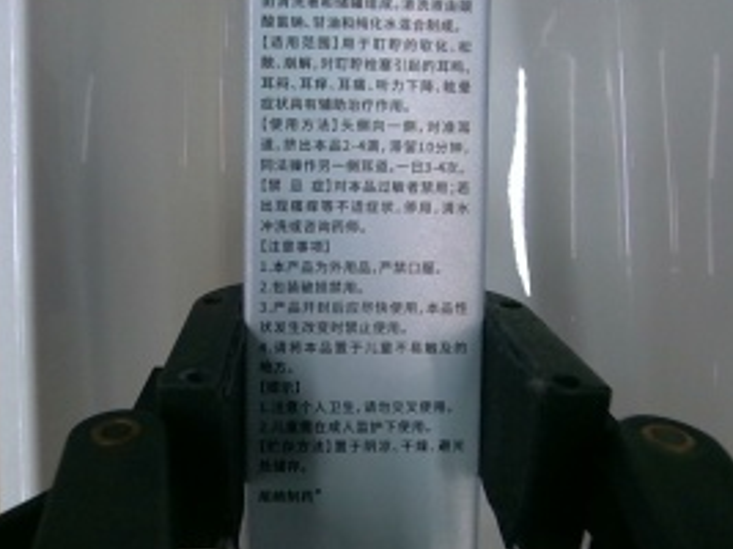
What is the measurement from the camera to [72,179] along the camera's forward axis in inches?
8.85

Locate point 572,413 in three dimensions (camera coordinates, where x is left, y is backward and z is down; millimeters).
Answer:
(-24, -73, 16)

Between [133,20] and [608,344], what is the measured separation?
22.3cm

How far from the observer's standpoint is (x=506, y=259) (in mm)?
234

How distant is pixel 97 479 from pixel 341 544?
3.9 centimetres

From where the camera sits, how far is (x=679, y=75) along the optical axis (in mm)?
239

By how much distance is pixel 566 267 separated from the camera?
9.26 inches

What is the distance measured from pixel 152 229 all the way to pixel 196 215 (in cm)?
1.8

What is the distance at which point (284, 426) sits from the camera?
82 millimetres

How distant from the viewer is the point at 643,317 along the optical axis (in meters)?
0.236

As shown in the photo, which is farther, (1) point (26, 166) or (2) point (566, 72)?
(2) point (566, 72)

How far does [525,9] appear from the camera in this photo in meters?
0.237

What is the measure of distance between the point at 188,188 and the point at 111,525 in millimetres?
191

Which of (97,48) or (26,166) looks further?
(97,48)

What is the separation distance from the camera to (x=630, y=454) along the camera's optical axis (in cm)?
6.8

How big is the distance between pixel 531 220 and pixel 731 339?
8.6 centimetres

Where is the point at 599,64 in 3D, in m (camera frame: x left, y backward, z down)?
(-0.087, -0.238, -0.079)

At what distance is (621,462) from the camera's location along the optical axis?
0.223 feet

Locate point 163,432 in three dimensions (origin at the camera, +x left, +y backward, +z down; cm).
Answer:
(2.4, -6.7, 1.8)

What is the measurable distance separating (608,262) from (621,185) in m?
0.029
